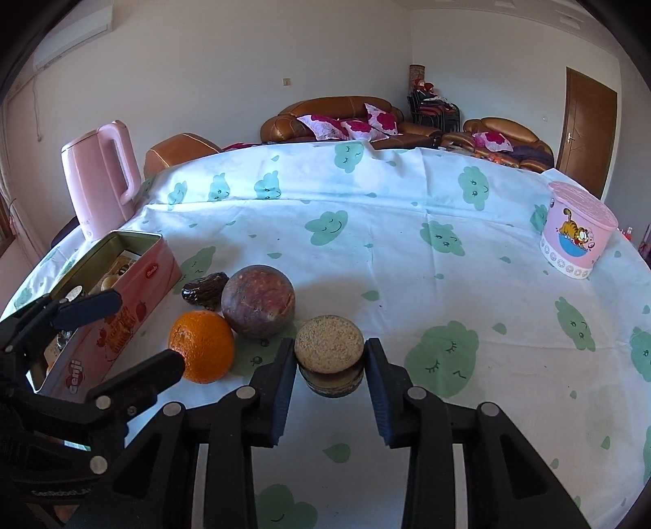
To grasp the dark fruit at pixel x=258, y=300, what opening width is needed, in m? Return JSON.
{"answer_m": 0.047}
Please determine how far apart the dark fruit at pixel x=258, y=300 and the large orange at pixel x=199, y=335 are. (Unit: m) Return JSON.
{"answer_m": 0.042}
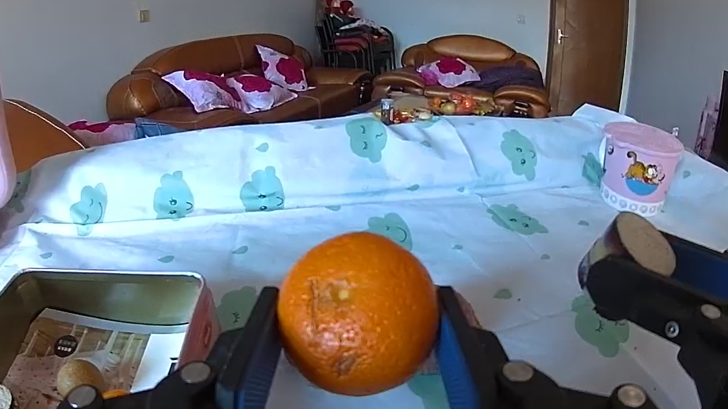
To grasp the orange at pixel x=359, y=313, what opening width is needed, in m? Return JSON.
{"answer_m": 0.043}
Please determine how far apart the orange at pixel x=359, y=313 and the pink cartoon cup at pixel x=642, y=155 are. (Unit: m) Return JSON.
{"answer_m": 0.387}
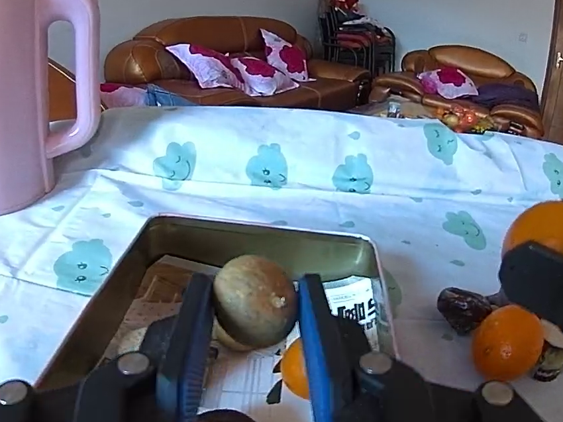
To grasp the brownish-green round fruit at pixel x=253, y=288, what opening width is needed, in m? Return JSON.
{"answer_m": 0.022}
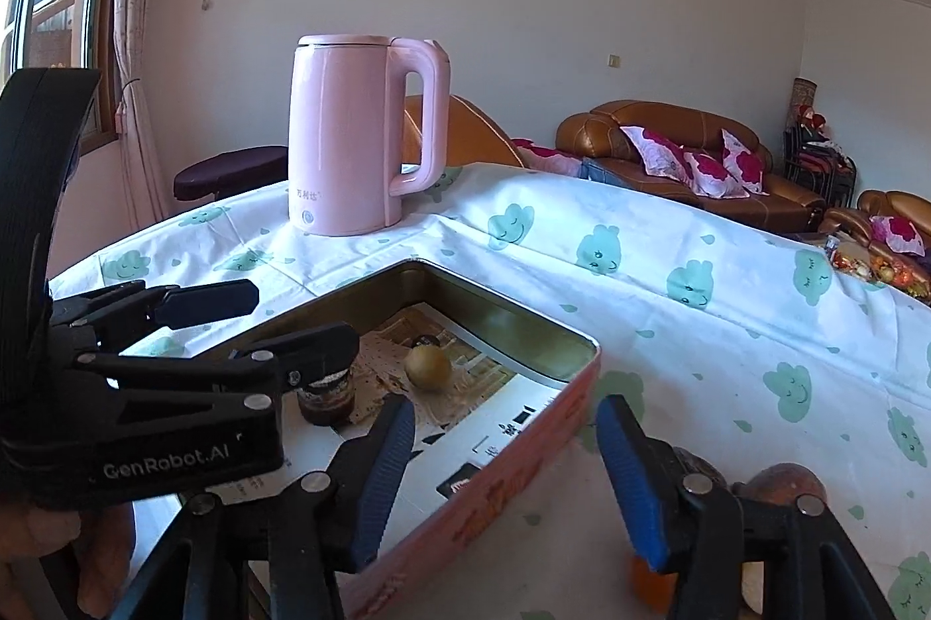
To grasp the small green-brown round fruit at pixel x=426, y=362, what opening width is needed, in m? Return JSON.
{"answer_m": 0.027}
